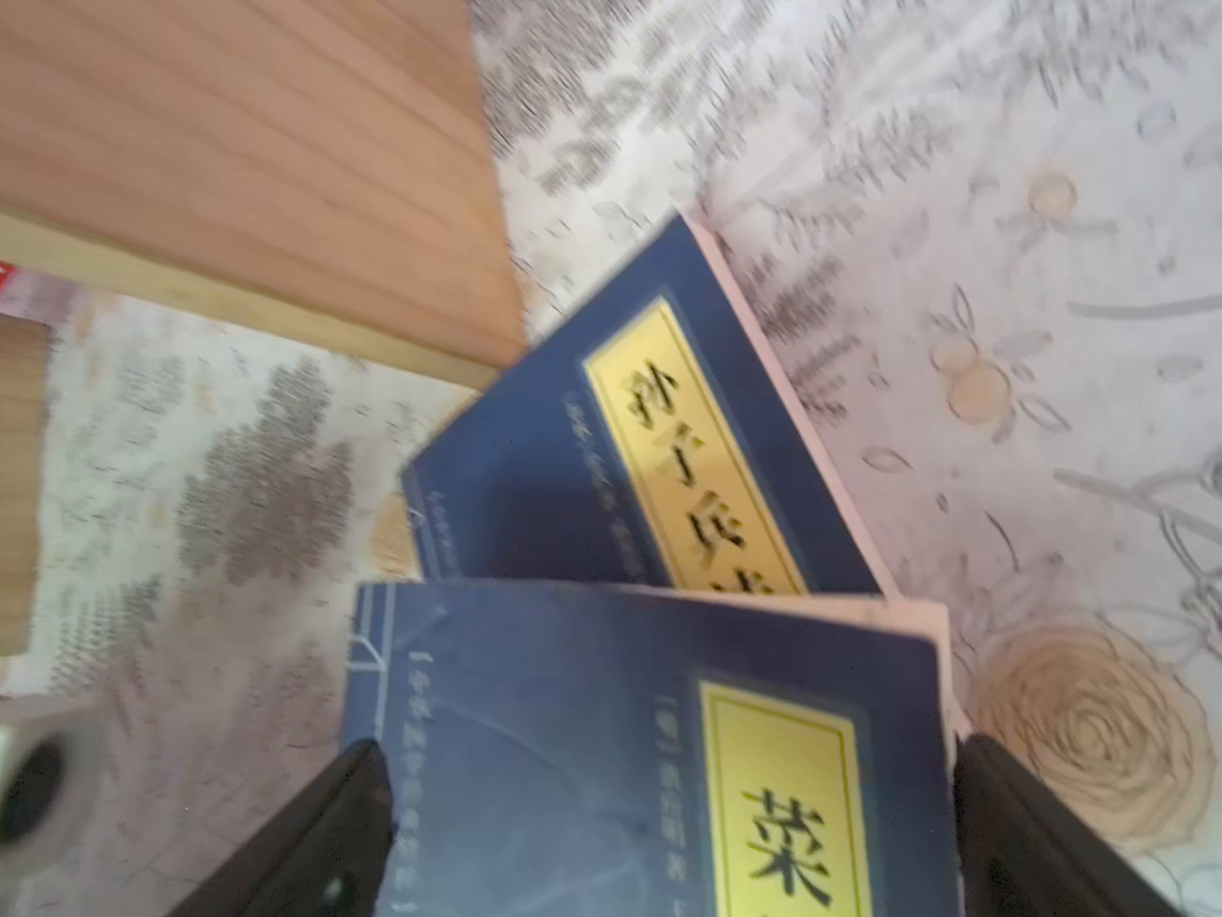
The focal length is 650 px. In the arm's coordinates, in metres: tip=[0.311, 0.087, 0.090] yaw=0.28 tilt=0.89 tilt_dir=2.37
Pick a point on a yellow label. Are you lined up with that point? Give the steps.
Yellow label: at (794, 906)
Where the gripper would land if it went straight down: (723, 754)
Error right in the image ≈ 0.010 m
Error up in the image ≈ -0.020 m
Image right, in the arm's axes = (cos(yaw), sin(yaw)) = (cos(0.28), sin(0.28)) = (0.961, 0.276)
Image up, in the arm's axes = (-sin(yaw), cos(yaw)) = (-0.276, 0.961)
Move = error right · image right + error up · image up = 0.010 · (0.961, 0.276) + (-0.020) · (-0.276, 0.961) = (0.015, -0.016) m
Goal = tip + move = (0.311, 0.087) + (0.015, -0.016) = (0.326, 0.071) m
Length of the move = √(0.015² + (-0.016)²) = 0.022 m
Lined up (within 0.02 m)? 0.022 ≥ 0.02, so no
